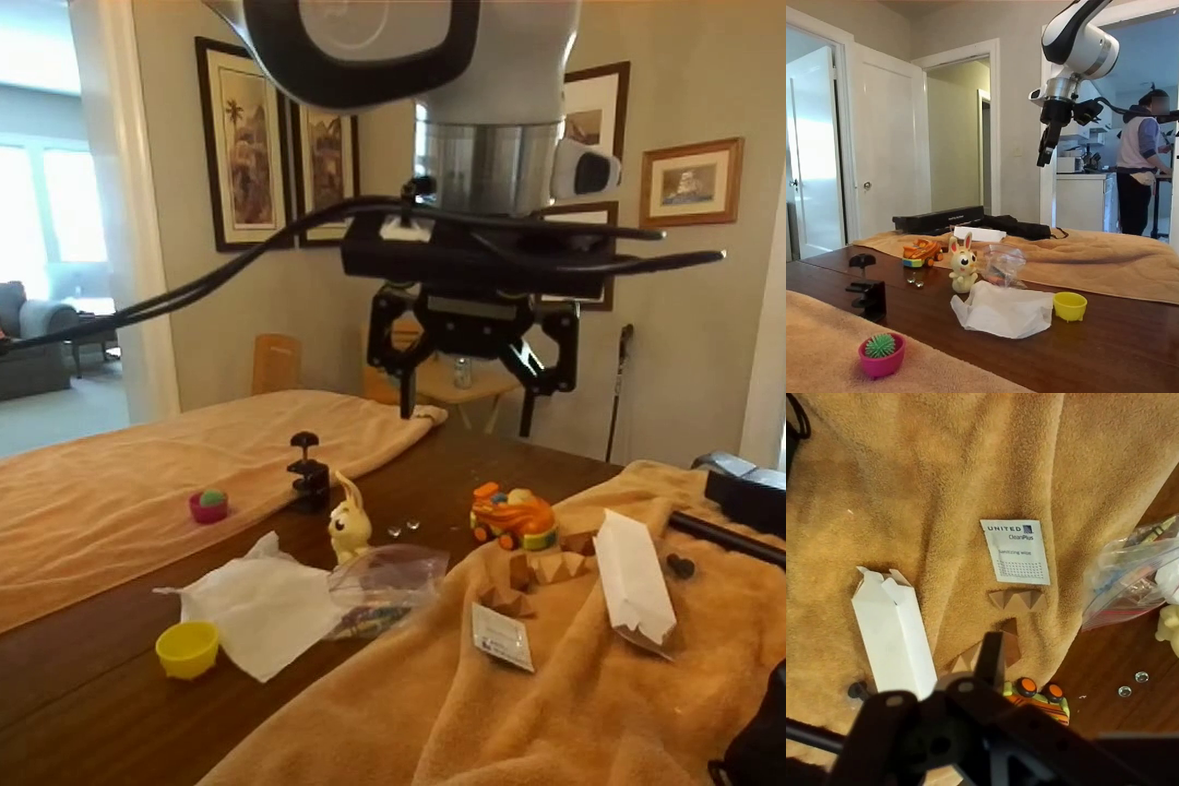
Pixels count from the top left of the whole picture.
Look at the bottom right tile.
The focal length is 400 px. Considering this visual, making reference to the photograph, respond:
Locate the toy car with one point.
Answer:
[1044,704]

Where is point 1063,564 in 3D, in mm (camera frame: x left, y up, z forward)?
(-89, 27, 432)

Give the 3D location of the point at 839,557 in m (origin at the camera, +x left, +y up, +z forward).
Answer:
(0.141, 0.032, 0.428)

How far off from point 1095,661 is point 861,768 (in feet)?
1.556

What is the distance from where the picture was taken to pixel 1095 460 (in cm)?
37.2

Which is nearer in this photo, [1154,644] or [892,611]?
[892,611]

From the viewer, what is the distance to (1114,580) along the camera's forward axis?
1.277 feet

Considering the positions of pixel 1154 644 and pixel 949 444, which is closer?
pixel 949 444

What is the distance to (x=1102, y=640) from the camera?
504mm

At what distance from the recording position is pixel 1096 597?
15.88 inches

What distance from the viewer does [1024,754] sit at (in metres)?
0.084

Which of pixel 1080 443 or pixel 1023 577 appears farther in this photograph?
pixel 1023 577

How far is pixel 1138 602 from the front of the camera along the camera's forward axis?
1.344ft

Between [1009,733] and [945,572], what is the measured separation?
13.46 inches

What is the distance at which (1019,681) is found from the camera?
53.3 centimetres

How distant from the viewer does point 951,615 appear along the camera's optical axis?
0.476 meters

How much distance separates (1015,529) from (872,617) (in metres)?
0.169

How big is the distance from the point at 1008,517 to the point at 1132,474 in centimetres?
12.8
